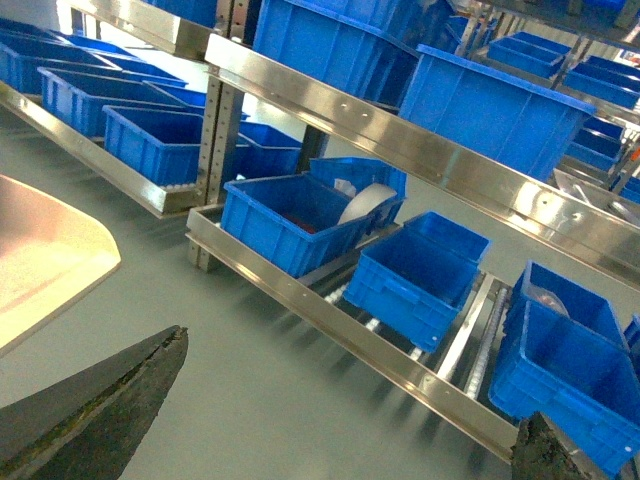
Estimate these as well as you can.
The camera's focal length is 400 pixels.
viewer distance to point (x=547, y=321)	129.7 cm
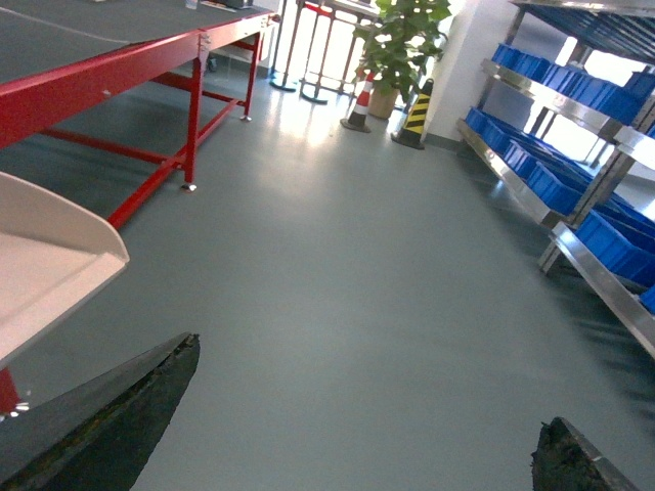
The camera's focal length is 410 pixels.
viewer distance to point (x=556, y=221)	241.1 cm
